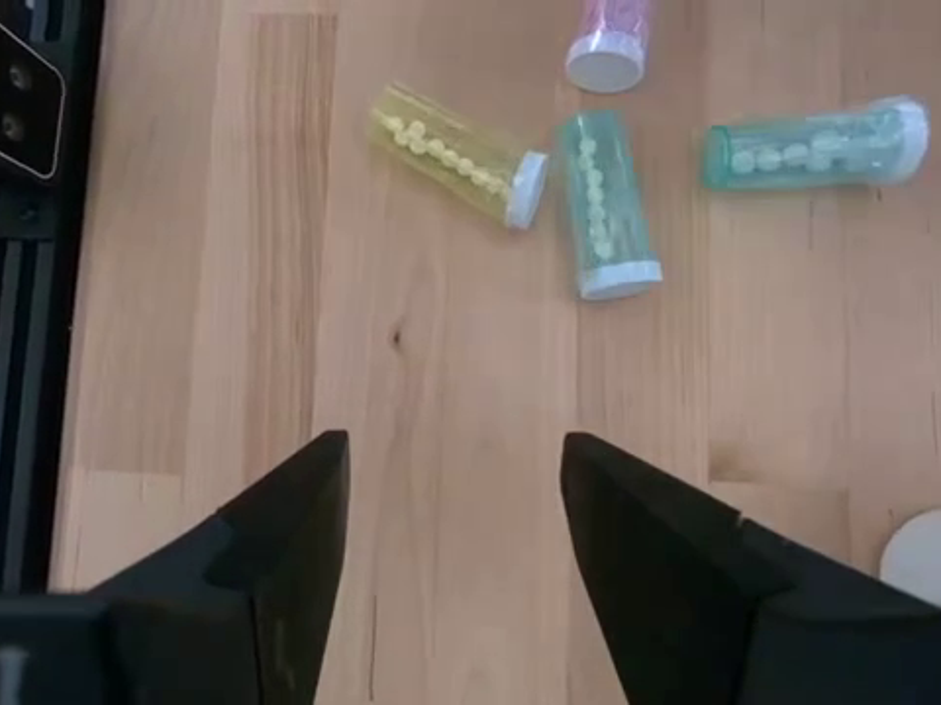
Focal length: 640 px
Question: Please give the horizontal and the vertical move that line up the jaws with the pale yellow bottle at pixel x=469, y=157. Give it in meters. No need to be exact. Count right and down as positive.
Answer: 0.02, -0.04

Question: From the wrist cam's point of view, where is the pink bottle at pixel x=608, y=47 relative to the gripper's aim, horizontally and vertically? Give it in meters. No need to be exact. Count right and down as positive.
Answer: 0.06, -0.08

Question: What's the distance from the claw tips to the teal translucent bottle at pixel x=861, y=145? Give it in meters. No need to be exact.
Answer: 0.20

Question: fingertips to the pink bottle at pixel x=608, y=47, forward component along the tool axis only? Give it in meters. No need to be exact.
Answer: 0.15

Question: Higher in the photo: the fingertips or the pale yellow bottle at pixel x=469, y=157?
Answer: the pale yellow bottle at pixel x=469, y=157

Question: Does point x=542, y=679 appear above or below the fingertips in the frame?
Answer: below

